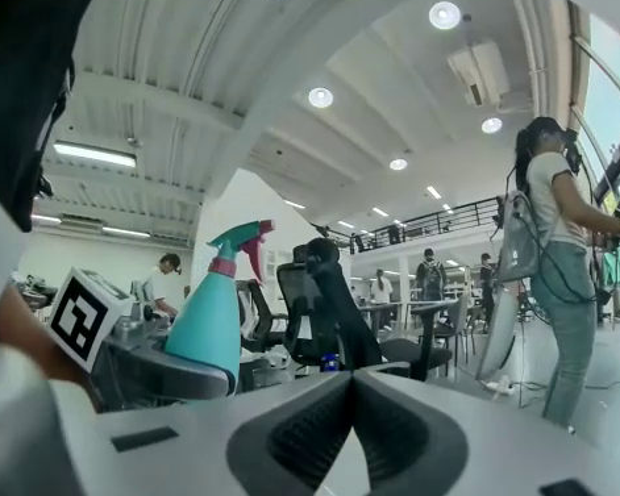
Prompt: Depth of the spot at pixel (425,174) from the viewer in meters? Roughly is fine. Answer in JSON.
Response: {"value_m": 5.8}

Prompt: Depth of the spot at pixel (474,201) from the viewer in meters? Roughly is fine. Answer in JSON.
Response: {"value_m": 4.6}

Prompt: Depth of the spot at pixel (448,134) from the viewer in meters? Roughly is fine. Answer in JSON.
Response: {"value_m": 4.7}

